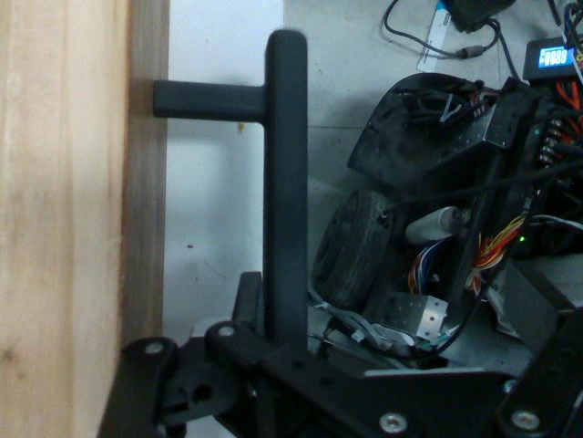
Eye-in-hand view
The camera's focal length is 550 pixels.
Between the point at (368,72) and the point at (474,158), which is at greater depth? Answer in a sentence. The point at (368,72) sits farther back.
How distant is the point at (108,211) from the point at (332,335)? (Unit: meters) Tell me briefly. Approximately 0.625 metres.
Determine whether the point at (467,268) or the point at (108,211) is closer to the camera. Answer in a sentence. Pretty sure it's the point at (108,211).
